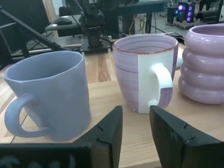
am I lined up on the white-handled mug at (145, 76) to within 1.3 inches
Yep.
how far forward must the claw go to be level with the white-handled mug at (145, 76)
Close to 7.5 centimeters.
